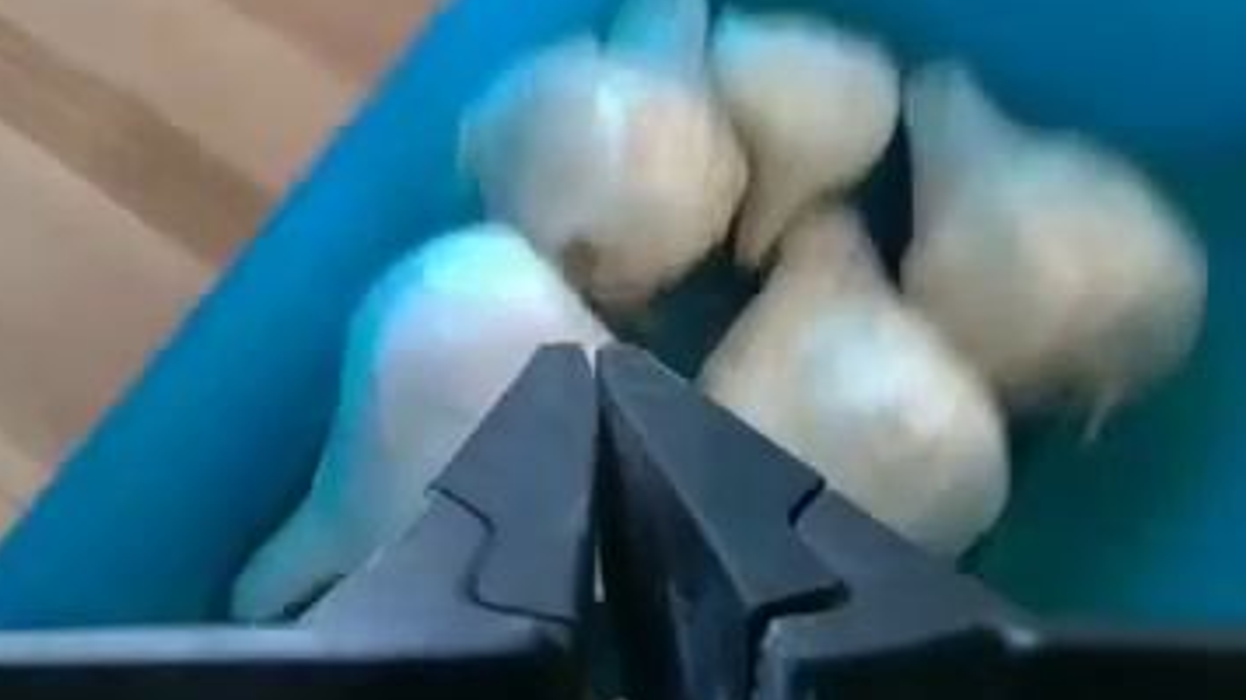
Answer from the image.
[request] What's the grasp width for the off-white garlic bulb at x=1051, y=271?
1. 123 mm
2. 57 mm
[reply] 2
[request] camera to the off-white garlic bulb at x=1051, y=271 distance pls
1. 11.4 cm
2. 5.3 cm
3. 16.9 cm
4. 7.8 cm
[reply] 3
